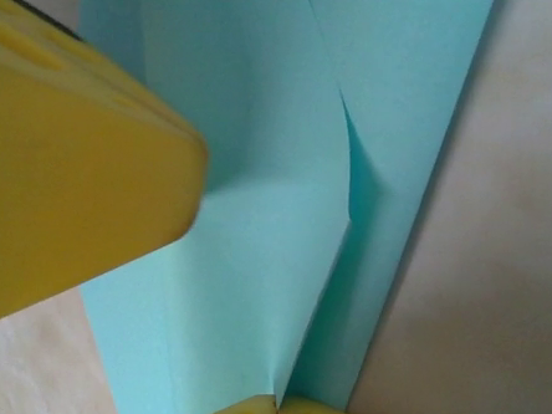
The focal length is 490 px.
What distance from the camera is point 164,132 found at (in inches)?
2.64

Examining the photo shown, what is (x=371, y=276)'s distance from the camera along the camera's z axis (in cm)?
7.8

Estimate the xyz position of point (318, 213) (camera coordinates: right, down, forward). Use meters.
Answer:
(0.007, 0.001, 0.081)

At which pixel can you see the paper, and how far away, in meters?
[248, 182], 0.089 meters

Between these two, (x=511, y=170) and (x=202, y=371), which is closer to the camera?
(x=511, y=170)

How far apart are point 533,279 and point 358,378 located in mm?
33

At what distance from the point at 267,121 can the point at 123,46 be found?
4.5cm

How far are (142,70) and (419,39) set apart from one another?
0.059 metres

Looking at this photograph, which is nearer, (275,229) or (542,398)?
(542,398)

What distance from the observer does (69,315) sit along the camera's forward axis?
0.462 ft

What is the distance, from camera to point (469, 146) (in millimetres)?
68

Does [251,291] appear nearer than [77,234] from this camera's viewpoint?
No

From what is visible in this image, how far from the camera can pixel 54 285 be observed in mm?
61

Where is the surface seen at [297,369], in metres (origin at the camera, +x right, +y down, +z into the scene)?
(0.004, 0.030, 0.087)

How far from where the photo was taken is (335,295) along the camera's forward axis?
0.269ft

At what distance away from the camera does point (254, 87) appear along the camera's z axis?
0.085 metres

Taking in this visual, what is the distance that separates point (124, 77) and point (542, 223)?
0.224 feet

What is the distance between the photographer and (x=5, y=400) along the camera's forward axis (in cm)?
17.7
